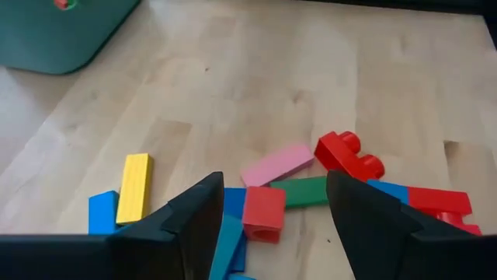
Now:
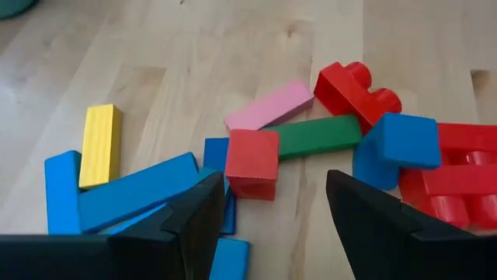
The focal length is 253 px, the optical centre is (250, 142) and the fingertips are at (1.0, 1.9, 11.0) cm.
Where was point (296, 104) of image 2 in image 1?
[299, 163]
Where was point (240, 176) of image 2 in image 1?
[253, 224]
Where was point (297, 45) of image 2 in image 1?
[301, 111]
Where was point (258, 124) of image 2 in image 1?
[268, 178]
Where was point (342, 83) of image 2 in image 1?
[336, 149]
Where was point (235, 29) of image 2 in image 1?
[250, 94]
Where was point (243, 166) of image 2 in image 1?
[255, 214]
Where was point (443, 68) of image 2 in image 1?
[421, 138]
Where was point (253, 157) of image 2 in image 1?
[264, 209]
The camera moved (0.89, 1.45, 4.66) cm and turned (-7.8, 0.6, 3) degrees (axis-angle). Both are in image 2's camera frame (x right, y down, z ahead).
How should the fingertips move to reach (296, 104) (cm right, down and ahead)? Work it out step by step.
Same point in image 1: (299, 163)
Lens distortion: small
Without the rotation = (299, 163) rotated by (7.8, -0.6, -3) degrees = (296, 126)
Disparity in y = 126 − 104 = 22 px
Pixels from centre = 126 − 142 = -16 px
Depth = (focal length × move down − pixels from centre × move ahead) / disparity = (253 × 1.45 − (-16) × 4.66) / 22 = (366.85 − (-74.56)) / 22 = 441.41 / 22 = 20.1 cm
Right of the camera = (x − centre x) × depth / focal length = (296 − 250) × 20.1 / 253 = 3.7 cm
Down from the camera = (y − centre y) × depth / focal length = (104 − 142) × 20.1 / 253 = -3.0 cm
From the fingertips = (right, down, depth) − fingertips = (3.7, -3.0, 20.1) − (1.0, 1.9, 11.0) = (2.7, -4.9, 9.1) cm
Would the fingertips close on that exact spot? no
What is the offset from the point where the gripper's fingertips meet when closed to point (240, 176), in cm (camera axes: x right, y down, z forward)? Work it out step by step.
Same point in image 1: (253, 224)
Lens distortion: small
Without the rotation = (253, 224) rotated by (7.8, -0.6, -3) degrees = (254, 187)
Disparity in x = 254 − 240 = 14 px
Pixels from centre = 254 − 250 = 4 px
Depth = (focal length × move right − pixels from centre × move ahead) / disparity = (253 × 0.89 − 4 × 4.66) / 14 = (225.17 − 18.64) / 14 = 206.53 / 14 = 14.8 cm
Right of the camera = (x − centre x) × depth / focal length = (240 − 250) × 14.8 / 253 = -0.6 cm
Down from the camera = (y − centre y) × depth / focal length = (176 − 142) × 14.8 / 253 = 2.0 cm
From the fingertips = (right, down, depth) − fingertips = (-0.6, 2.0, 14.8) − (1.0, 1.9, 11.0) = (-1.6, 0.1, 3.8) cm
Would the fingertips close on that exact spot? no
